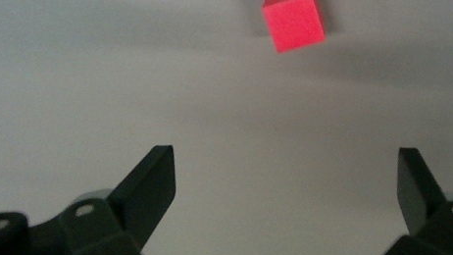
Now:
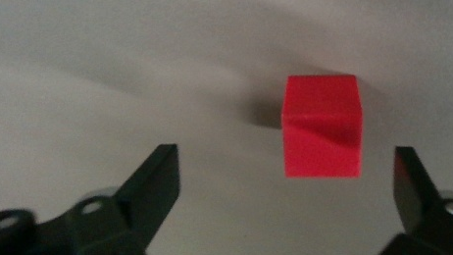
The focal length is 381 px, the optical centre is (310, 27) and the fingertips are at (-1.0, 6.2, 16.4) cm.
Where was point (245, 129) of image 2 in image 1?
[239, 46]
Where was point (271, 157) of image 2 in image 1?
[264, 59]
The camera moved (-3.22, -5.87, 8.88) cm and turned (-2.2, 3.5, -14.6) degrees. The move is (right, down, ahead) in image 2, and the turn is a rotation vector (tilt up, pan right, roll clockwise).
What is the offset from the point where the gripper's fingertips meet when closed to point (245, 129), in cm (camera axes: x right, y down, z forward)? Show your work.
In image 1: (239, 46)
Lens distortion: small
Without the rotation = (239, 46) rotated by (2.2, -3.5, 14.6) degrees = (214, 10)
Shift in y = 10 - 129 = -119 px
Pixels from centre = 10 - 27 = -17 px
Depth = (focal length × move down - pixels from centre × move ahead) / shift = (381 × (-5.87) - (-17) × 8.88) / (-119) = (-2236.47 - (-150.96)) / (-119) = -2085.51 / (-119) = 17.5 cm
Right of the camera = (x - centre x) × depth / focal length = (245 - 310) × 17.5 / 381 = -3.0 cm
Down from the camera = (y - centre y) × depth / focal length = (129 - 27) × 17.5 / 381 = 4.7 cm
Offset = (right, down, depth) - fingertips = (-3.0, 4.7, 17.5) - (-1.0, 6.2, 16.4) = (-2.0, -1.5, 1.1) cm
Between the fingers? maybe
